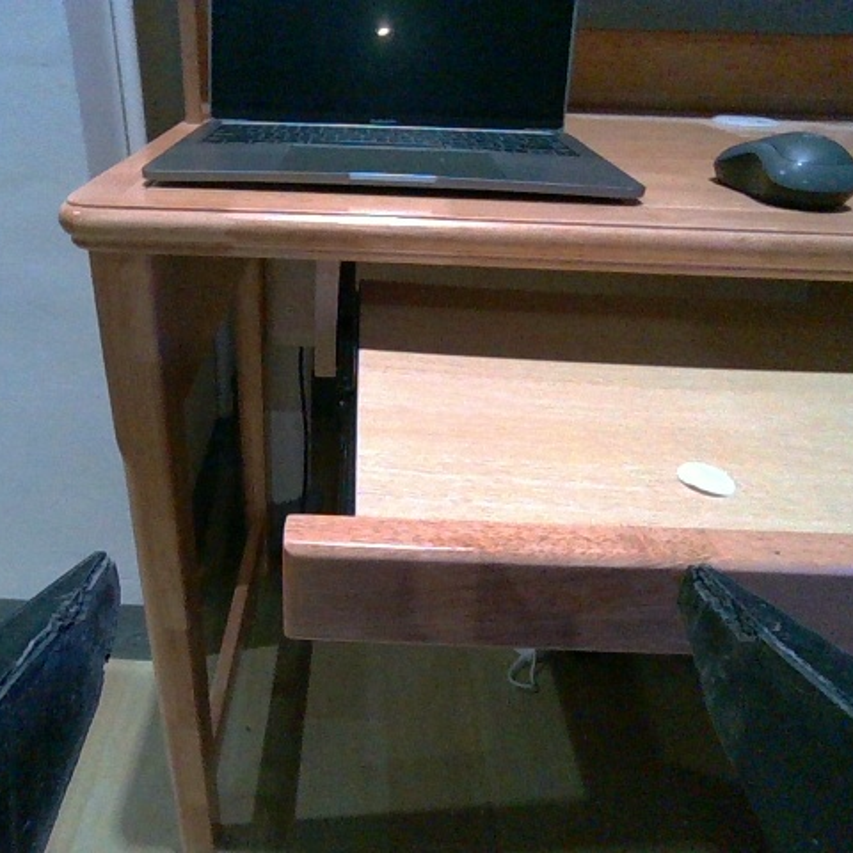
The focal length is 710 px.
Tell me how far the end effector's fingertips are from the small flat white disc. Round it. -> 27 centimetres
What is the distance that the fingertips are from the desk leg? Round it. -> 43 centimetres
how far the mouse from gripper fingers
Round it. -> 44 centimetres
